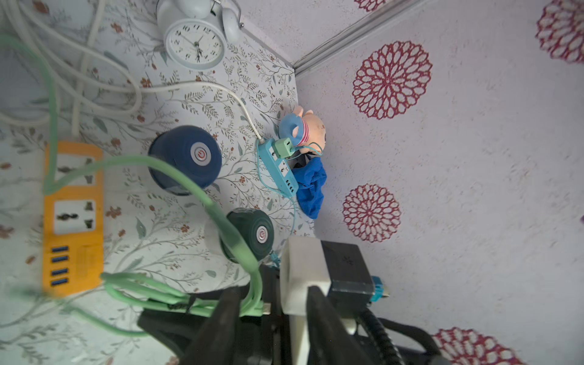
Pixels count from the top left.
(1) With left and right reversed by mistake, which of the orange power strip or the navy blue grinder at column 185, row 158 would be picked as 'the one on the left'?
Solution: The navy blue grinder
(2) If you stood beside the camera facing the same way as the lens, which side is the orange power strip on, left or right?
Solution: Left
